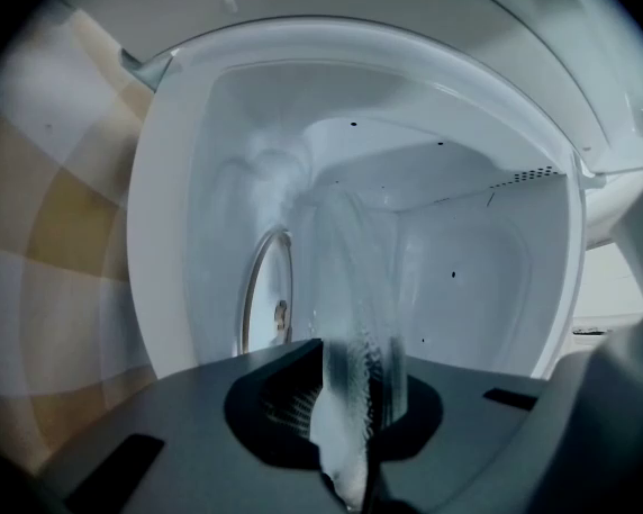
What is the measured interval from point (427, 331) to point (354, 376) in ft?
0.618

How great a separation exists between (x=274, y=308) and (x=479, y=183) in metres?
0.220

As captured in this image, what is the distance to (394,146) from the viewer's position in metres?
0.110

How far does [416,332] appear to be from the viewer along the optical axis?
22.7cm

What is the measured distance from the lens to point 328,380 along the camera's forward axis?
95mm

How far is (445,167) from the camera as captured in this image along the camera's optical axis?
0.106m

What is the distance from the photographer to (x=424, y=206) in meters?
0.205

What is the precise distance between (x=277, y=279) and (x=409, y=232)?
8.62 inches

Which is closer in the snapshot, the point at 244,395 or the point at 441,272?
the point at 244,395

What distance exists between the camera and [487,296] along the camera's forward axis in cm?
11.4

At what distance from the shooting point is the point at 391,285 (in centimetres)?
30.5

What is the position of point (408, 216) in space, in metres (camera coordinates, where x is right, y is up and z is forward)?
(0.141, 0.067, 0.252)

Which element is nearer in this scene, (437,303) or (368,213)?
(437,303)

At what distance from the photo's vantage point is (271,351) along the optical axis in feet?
0.265

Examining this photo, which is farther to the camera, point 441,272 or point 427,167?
point 441,272

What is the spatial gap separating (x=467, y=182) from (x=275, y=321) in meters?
0.223

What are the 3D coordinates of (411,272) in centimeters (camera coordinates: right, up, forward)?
(14.9, -2.6, 25.7)

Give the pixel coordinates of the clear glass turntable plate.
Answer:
(359, 304)
